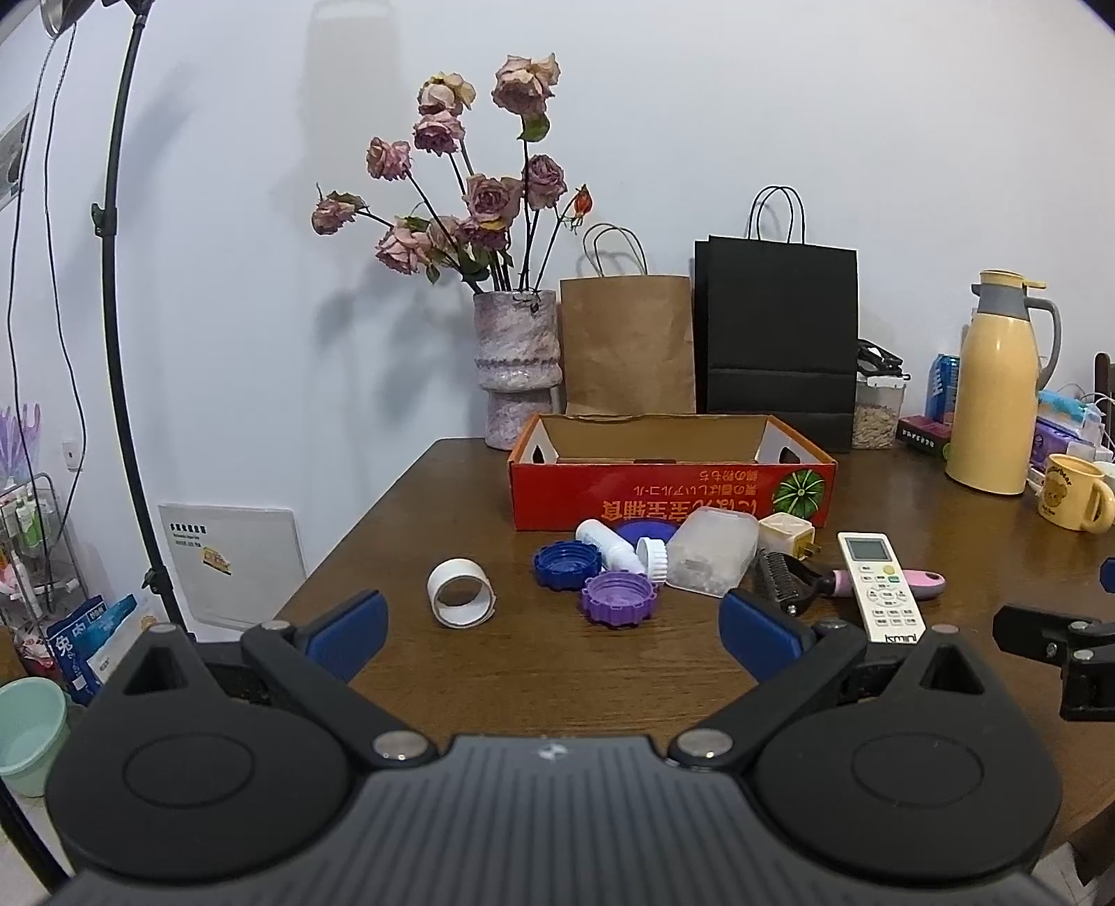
Test: the blue cap at (x=566, y=564) width greater than 2 centimeters? Return a boolean. Answer: True
Would you mind estimating how wide the purple cap at (x=617, y=599) is? [cm] Answer: 5.3
Which one is less deep in the scene, the purple cap at (x=617, y=599) or the blue cap at (x=566, y=564)? Answer: purple cap
Work out how far the white tape roll at (x=470, y=615) is from the camera's viewpoint. [cm] Answer: 36.6
Find the depth of the brown paper bag at (x=625, y=328). [cm] Answer: 77.8
